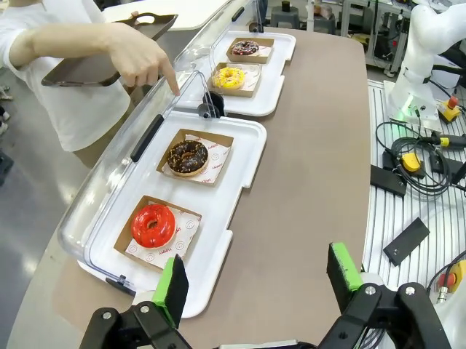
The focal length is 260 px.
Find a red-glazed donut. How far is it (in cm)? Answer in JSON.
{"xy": [154, 225], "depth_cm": 50.0}
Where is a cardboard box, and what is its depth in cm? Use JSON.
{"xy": [267, 43], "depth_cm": 84.4}
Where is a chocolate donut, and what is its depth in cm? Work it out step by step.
Position in the image: (188, 155)
Opposite edges: (168, 158), (207, 158)
Size in pixels = 207 - 168 = 39 px
Actual size ~ 8.7 cm
Distance from the camera = focal length * actual size / size in pixels = 260 * 8.7 / 39 = 58.0 cm
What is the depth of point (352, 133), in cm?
60.7
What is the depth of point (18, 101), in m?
2.74
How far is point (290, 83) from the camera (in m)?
0.73
